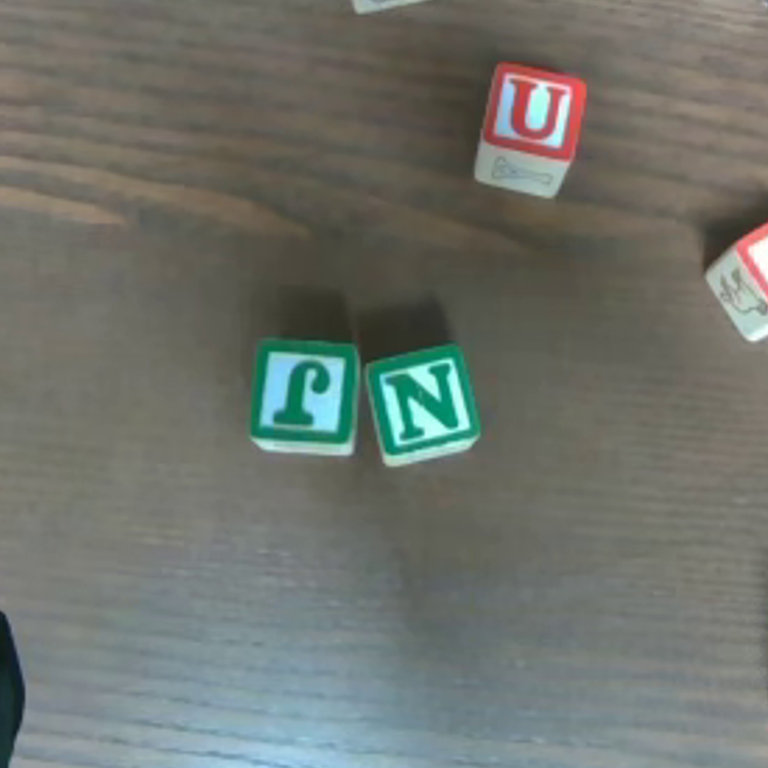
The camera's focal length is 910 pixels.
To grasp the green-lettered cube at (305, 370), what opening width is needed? 30 mm, roughly.
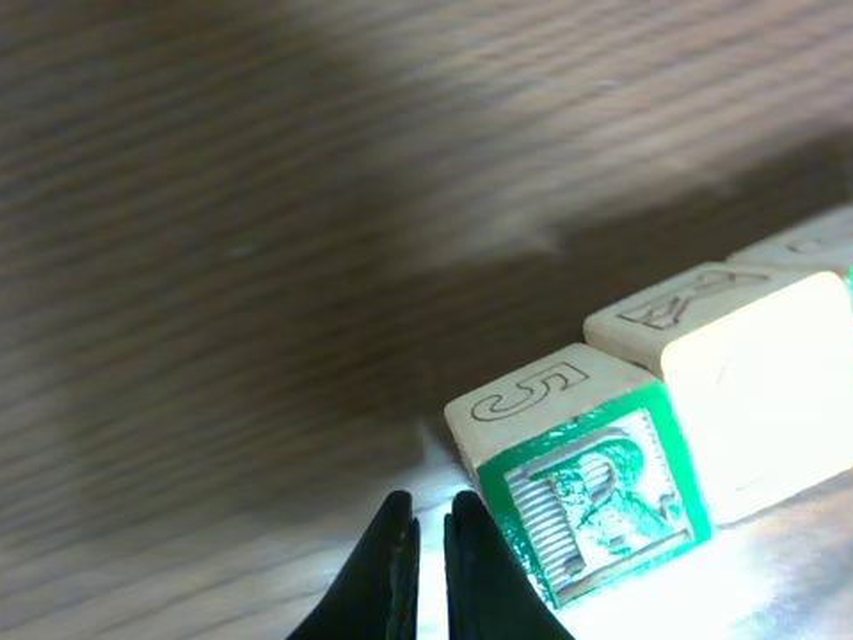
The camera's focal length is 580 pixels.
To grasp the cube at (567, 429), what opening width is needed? 28 mm, roughly.
